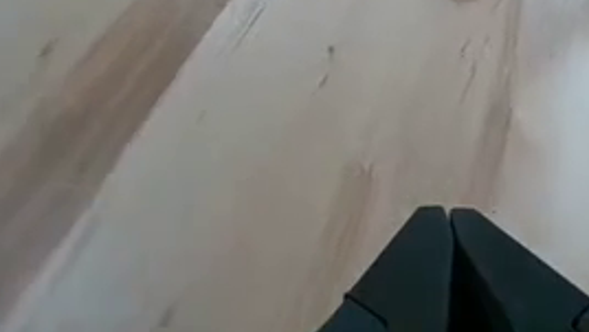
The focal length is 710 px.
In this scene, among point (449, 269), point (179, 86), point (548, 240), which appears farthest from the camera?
point (548, 240)

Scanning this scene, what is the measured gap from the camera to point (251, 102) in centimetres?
17.8

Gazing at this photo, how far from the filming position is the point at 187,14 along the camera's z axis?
17.9 cm

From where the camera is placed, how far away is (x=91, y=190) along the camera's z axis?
146mm

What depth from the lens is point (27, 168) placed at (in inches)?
5.55

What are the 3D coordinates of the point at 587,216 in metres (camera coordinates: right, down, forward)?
(0.102, 0.018, 0.239)

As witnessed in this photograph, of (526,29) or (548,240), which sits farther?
(526,29)

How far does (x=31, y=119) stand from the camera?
0.146 m

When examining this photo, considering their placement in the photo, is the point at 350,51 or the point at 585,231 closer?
the point at 350,51

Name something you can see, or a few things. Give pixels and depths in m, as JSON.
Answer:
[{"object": "table", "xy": [124, 51], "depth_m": 0.164}]

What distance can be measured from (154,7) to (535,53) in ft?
0.520

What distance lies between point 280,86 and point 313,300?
5.6cm

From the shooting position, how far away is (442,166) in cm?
20.7

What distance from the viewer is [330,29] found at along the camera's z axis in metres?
0.206

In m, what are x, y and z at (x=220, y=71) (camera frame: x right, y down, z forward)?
(-0.017, -0.023, 0.177)

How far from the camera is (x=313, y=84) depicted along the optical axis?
193mm

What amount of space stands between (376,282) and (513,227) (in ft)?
0.484

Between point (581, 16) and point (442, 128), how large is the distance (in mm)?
137
